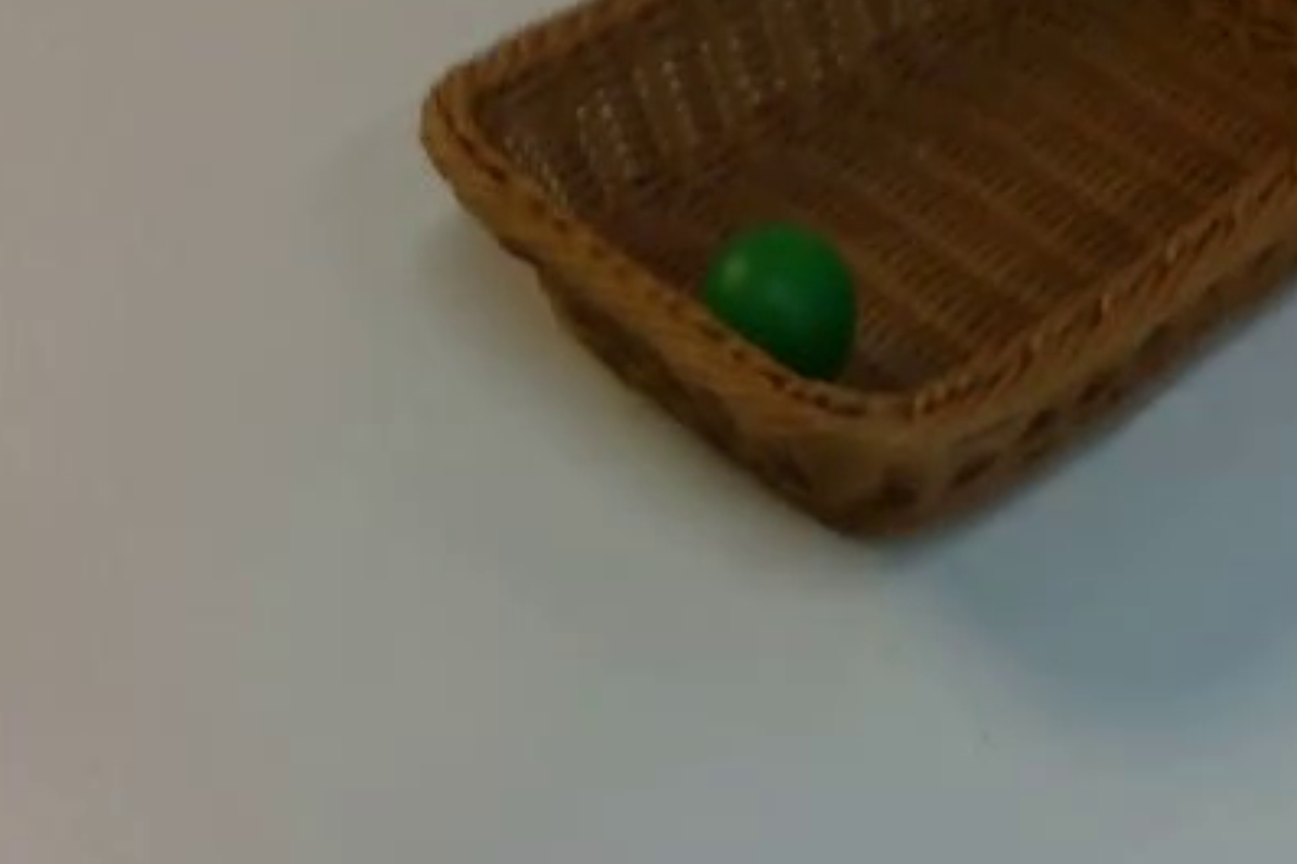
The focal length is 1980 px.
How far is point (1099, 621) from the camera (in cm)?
50.7
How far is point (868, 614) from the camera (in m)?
0.510
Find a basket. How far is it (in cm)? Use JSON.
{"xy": [1080, 92], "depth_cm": 63.9}
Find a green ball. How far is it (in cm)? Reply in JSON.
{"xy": [780, 288], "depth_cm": 52.6}
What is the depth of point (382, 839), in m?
0.466
